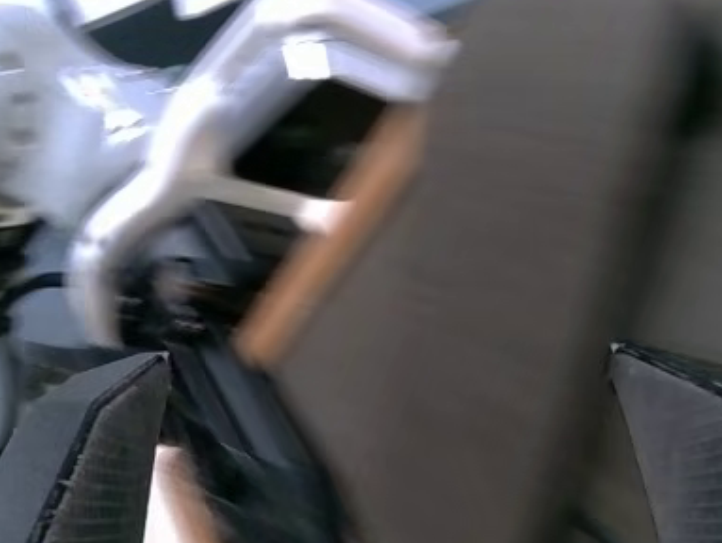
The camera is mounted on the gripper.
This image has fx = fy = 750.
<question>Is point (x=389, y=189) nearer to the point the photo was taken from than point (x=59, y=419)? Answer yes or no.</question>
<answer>No</answer>
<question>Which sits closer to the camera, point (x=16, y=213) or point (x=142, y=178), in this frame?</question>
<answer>Point (x=142, y=178)</answer>
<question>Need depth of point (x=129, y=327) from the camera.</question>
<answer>Approximately 18.8 centimeters</answer>
